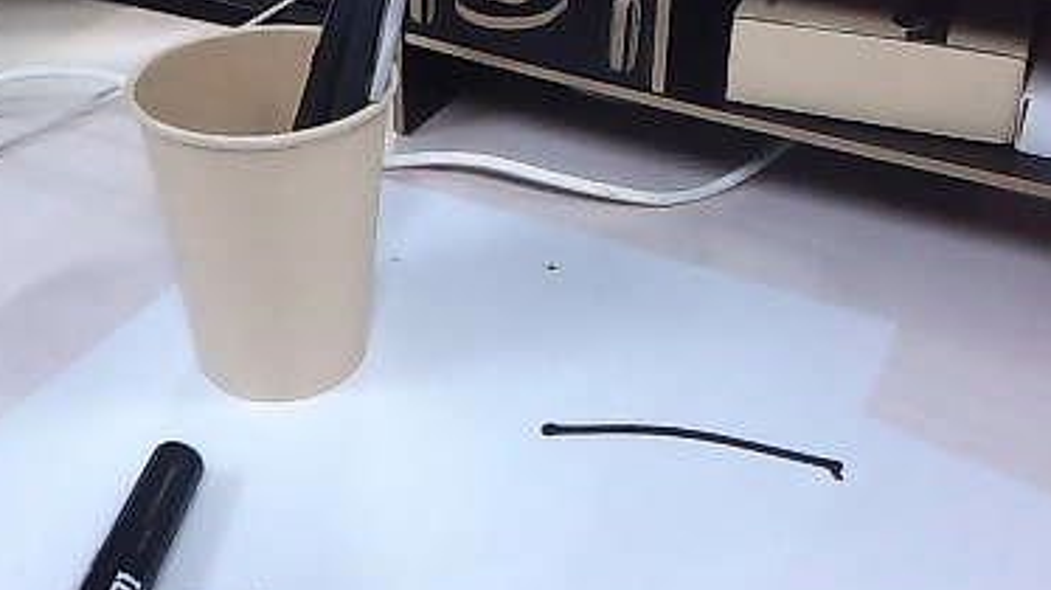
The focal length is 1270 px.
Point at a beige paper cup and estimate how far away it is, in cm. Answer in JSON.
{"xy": [268, 203], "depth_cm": 33.7}
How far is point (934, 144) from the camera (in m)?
0.42
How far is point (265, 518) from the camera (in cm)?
33.4
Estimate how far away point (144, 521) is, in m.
0.32
